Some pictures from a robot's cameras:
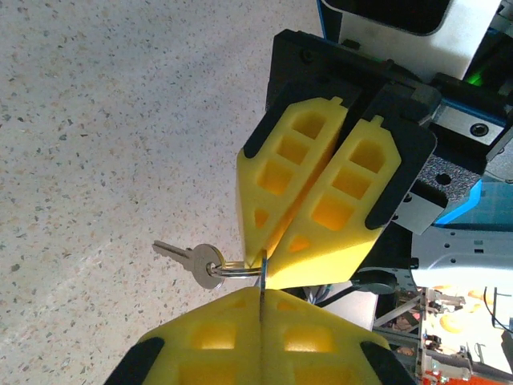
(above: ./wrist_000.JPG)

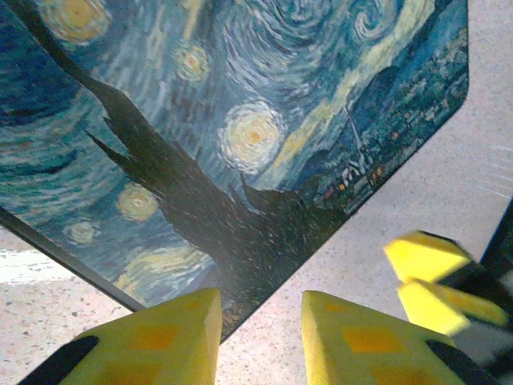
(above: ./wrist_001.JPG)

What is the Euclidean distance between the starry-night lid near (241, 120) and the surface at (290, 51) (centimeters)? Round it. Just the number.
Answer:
3
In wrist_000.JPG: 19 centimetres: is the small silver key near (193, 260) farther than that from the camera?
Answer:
no
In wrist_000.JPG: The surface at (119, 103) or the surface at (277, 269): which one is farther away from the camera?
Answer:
surface at (119, 103)
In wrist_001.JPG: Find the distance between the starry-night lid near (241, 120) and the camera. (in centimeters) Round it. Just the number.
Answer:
13
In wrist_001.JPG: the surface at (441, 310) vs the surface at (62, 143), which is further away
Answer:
surface at (441, 310)
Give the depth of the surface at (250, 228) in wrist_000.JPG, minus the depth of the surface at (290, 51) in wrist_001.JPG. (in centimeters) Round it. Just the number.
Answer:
-3
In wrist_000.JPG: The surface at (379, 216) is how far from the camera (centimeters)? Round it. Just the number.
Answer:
9
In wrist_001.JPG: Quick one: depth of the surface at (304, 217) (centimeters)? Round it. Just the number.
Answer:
17
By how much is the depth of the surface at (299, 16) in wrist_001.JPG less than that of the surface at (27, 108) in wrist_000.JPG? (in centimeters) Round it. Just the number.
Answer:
3
